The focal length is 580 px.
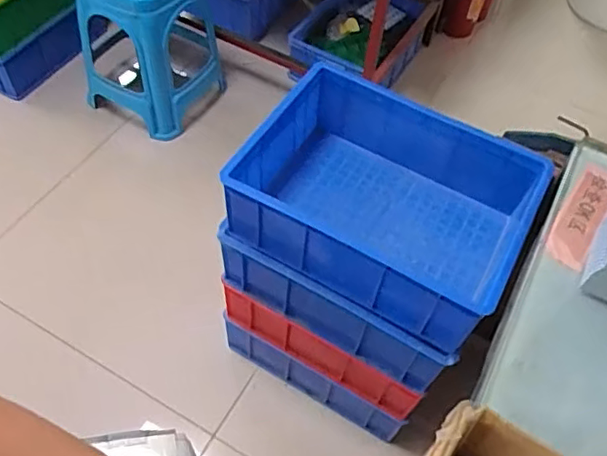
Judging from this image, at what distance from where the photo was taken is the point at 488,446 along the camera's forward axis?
0.43 metres

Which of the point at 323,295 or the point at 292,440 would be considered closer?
the point at 323,295

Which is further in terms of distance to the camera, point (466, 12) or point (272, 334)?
point (466, 12)

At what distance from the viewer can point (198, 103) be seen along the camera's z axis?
2042 mm

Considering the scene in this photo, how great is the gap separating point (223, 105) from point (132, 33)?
0.41 metres

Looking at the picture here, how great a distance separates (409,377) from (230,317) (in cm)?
44.4

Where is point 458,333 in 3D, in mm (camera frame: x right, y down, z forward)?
(240, 164, 900)

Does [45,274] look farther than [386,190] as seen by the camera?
Yes

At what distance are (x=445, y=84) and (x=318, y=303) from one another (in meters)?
1.65

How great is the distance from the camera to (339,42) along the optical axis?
7.081 ft

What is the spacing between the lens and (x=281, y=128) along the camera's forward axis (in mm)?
1074

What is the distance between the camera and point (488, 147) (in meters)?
1.05

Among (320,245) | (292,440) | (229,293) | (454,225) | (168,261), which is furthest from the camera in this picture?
(168,261)

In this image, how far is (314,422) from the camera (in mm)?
1393

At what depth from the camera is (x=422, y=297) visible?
2.921 feet

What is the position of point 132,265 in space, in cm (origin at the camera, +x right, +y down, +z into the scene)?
(-55.0, 12.1, 187.5)

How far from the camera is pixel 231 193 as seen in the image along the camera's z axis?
95.3cm

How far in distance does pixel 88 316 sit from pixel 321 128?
109.4 centimetres

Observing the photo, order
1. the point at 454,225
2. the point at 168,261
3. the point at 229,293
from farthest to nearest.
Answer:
1. the point at 168,261
2. the point at 229,293
3. the point at 454,225

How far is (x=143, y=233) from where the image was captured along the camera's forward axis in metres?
1.91

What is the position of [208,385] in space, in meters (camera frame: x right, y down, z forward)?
(-0.243, 0.404, 1.490)

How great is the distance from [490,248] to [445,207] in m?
0.12

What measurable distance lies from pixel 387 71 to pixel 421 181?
97.2cm
